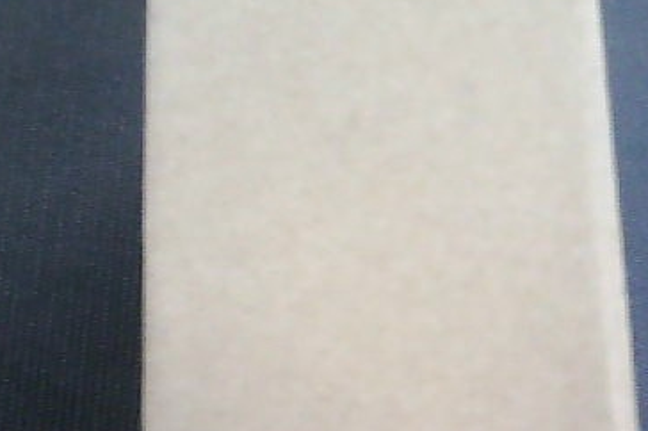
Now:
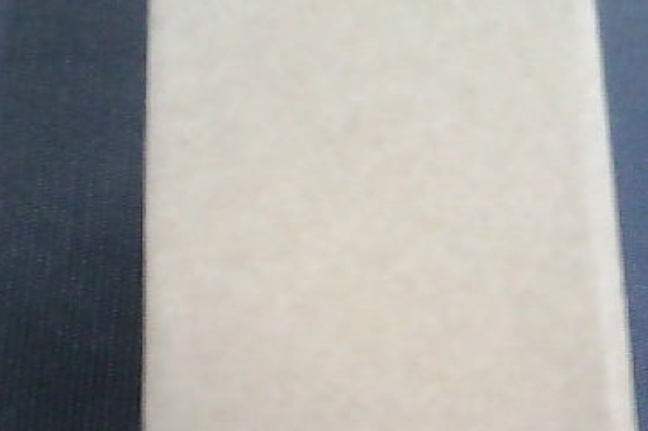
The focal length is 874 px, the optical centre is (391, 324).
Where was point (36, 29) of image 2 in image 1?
[4, 56]
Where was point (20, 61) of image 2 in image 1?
out of view
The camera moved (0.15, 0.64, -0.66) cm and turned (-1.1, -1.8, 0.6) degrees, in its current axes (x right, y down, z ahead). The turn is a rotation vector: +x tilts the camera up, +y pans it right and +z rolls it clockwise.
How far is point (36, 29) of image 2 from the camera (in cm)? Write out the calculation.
In image 1: (4, 56)
Lens distortion: small
With the camera's turn undone = (4, 56) rotated by (1.1, 1.8, -0.6) degrees = (31, 45)
Parallax in y = 45 − 29 = 16 px
Pixels from centre = 45 − 324 = -279 px
Depth = (focal length × move down − pixels from centre × move ahead) / parallax = (874 × 0.64 − (-279) × (-0.66)) / 16 = (559.36 − 184.14) / 16 = 375.22 / 16 = 23.5 cm
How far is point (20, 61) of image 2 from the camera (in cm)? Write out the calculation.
In image 1: out of view, so can't triangulate
Estimated depth ≈ 23.5 cm
